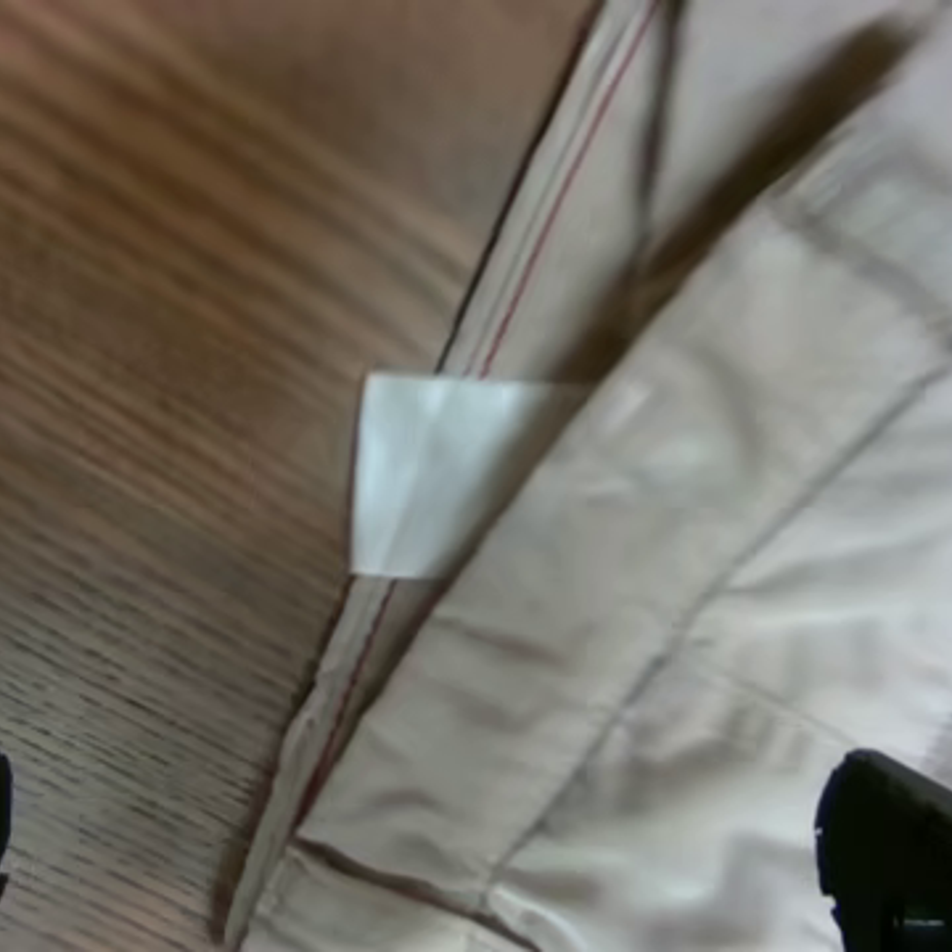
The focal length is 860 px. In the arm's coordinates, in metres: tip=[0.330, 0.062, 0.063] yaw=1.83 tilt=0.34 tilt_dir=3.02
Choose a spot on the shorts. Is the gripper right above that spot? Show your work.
Shorts: pixel (842, 503)
Where the gripper would land: (367, 607)
Gap right in the picture ≈ 0.095 m
Gap up in the picture ≈ 0.018 m
Picture right, in the arm's axes = (cos(yaw), sin(yaw)) = (cos(1.83), sin(1.83)) = (-0.256, 0.967)
Picture up, in the arm's axes = (-sin(yaw), cos(yaw)) = (-0.967, -0.256)
Move = gap right * picture right + gap up * picture up = 0.095 * (-0.256, 0.967) + 0.018 * (-0.967, -0.256) = (-0.042, 0.087) m
Goal = tip + move = (0.330, 0.062) + (-0.042, 0.087) = (0.288, 0.149) m
Distance to move = sqrt((-0.042)^2 + 0.087^2) = 0.097 m
Lined up (within 0.02 m)? 0.097 >= 0.02, so no
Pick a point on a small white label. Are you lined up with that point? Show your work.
Small white label: pixel (429, 469)
Where the gripper would land: (367, 607)
Gap right in the picture ≈ 0.011 m
Gap up in the picture ≈ 0.026 m
Picture right, in the arm's axes = (cos(yaw), sin(yaw)) = (cos(1.83), sin(1.83)) = (-0.256, 0.967)
Picture up, in the arm's axes = (-sin(yaw), cos(yaw)) = (-0.967, -0.256)
Move = gap right * picture right + gap up * picture up = 0.011 * (-0.256, 0.967) + 0.026 * (-0.967, -0.256) = (-0.028, 0.004) m
Goal = tip + move = (0.330, 0.062) + (-0.028, 0.004) = (0.302, 0.066) m
Distance to move = sqrt((-0.028)^2 + 0.004^2) = 0.028 m
Lined up (within 0.02 m)? 0.028 >= 0.02, so no
